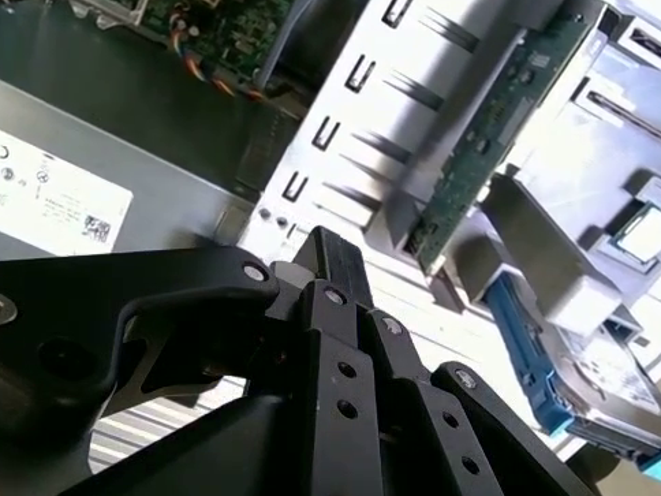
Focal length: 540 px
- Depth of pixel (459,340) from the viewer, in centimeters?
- around 44.4 cm
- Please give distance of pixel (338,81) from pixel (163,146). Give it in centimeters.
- around 7.7 cm
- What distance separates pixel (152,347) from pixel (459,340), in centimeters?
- around 38.1 cm
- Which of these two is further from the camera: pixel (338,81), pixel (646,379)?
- pixel (646,379)
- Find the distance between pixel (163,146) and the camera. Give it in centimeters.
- around 21.0 cm
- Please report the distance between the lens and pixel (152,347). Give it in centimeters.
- around 9.3 cm
